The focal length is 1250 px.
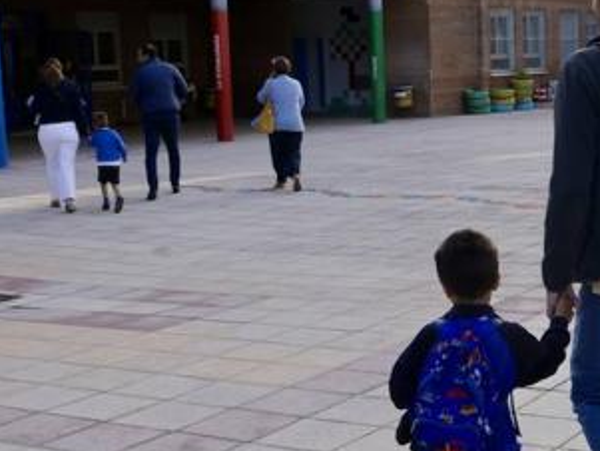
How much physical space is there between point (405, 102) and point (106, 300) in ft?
75.4

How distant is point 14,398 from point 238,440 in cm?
151

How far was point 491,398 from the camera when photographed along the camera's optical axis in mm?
3263

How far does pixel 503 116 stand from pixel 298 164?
16.4m

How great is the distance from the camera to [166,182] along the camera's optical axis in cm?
1722

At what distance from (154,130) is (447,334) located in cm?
1200

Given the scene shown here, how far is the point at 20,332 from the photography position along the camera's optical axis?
813 cm

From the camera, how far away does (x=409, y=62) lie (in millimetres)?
31554

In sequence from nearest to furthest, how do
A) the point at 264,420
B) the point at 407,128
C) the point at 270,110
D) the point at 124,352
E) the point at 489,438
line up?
the point at 489,438 < the point at 264,420 < the point at 124,352 < the point at 270,110 < the point at 407,128

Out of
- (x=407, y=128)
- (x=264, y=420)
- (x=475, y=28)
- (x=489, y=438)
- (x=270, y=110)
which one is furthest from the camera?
(x=475, y=28)

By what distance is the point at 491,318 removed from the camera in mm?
3321

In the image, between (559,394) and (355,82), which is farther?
(355,82)

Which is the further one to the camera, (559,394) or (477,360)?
(559,394)

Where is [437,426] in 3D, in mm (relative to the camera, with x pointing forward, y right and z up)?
(3282, 363, -528)

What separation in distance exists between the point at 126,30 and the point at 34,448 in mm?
26086

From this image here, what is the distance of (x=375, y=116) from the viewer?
98.3 feet

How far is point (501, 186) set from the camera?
1512 centimetres

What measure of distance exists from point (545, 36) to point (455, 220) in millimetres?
25497

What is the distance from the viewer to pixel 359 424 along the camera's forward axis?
18.4 feet

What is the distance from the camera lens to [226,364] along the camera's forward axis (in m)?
6.94

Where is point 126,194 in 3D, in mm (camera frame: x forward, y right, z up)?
(15967, -2178, 390)

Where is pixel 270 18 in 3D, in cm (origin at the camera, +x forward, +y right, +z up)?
(3403, -80, 560)

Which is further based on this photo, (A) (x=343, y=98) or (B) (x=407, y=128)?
(A) (x=343, y=98)
